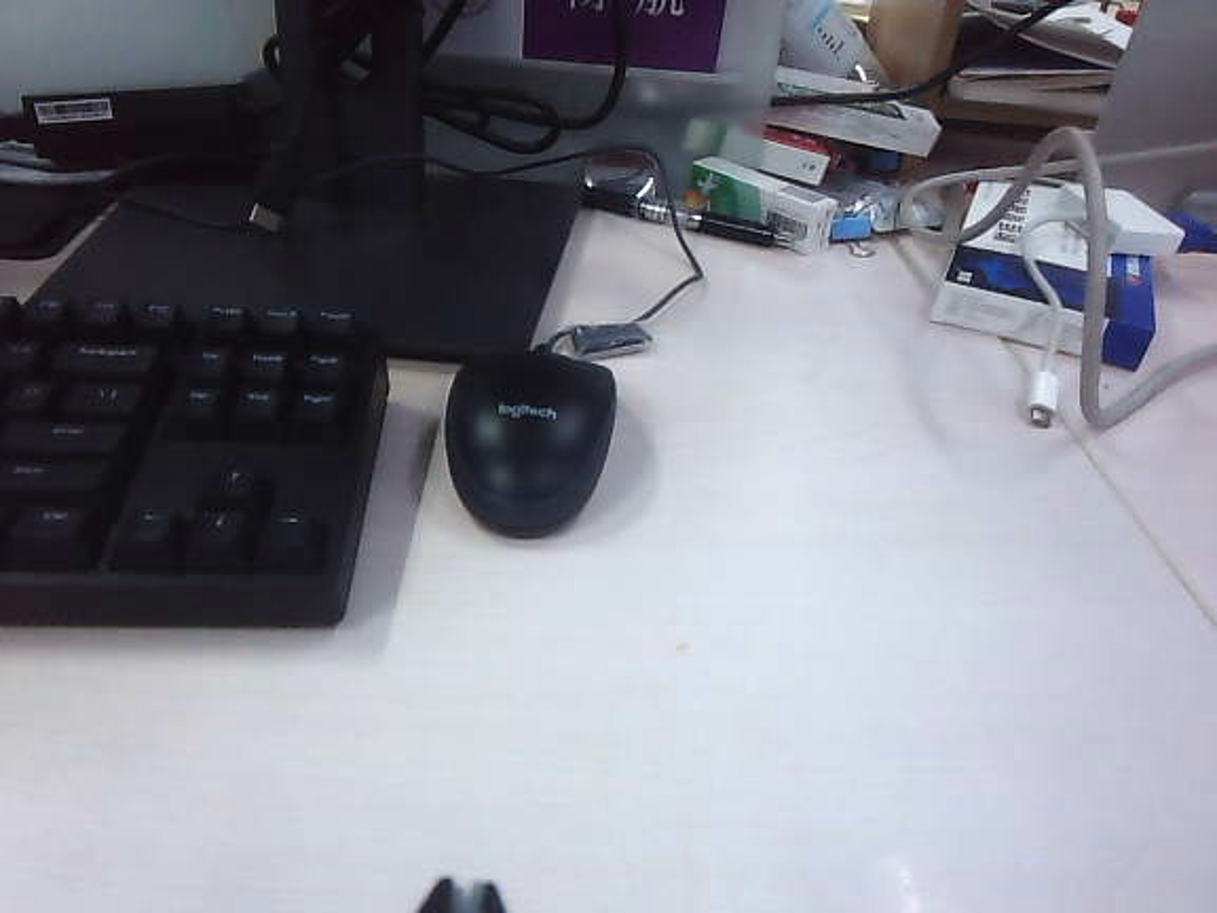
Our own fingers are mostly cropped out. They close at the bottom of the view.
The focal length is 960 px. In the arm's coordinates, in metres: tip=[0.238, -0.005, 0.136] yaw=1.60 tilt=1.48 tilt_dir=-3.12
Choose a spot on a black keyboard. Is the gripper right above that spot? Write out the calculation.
Black keyboard: pixel (100, 455)
Going straight down, the gripper lands: below the image
Offset right in the image: about -0.131 m
Offset up in the image: about 0.197 m
Image right, in the arm's axes = (cos(yaw), sin(yaw)) = (cos(1.60), sin(1.60)) = (-0.029, 1.000)
Image up, in the arm's axes = (-sin(yaw), cos(yaw)) = (-1.000, -0.029)
Move = offset right * image right + offset up * image up = -0.131 * (-0.029, 1.000) + 0.197 * (-1.000, -0.029) = (-0.193, -0.137) m
Goal = tip + move = (0.238, -0.005) + (-0.193, -0.137) = (0.045, -0.142) m
Length of the move = sqrt((-0.193)^2 + (-0.137)^2) = 0.237 m
Lined up (within 0.02 m)? 0.237 >= 0.02, so no
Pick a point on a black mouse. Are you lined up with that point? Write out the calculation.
Black mouse: pixel (527, 438)
Going straight down, the gripper lands: below the image
Offset right in the image: about 0.000 m
Offset up in the image: about 0.226 m
Image right, in the arm's axes = (cos(yaw), sin(yaw)) = (cos(1.60), sin(1.60)) = (-0.029, 1.000)
Image up, in the arm's axes = (-sin(yaw), cos(yaw)) = (-1.000, -0.029)
Move = offset right * image right + offset up * image up = 0.000 * (-0.029, 1.000) + 0.226 * (-1.000, -0.029) = (-0.226, -0.007) m
Goal = tip + move = (0.238, -0.005) + (-0.226, -0.007) = (0.012, -0.012) m
Length of the move = sqrt((-0.226)^2 + (-0.007)^2) = 0.226 m
Lined up (within 0.02 m)? 0.226 >= 0.02, so no
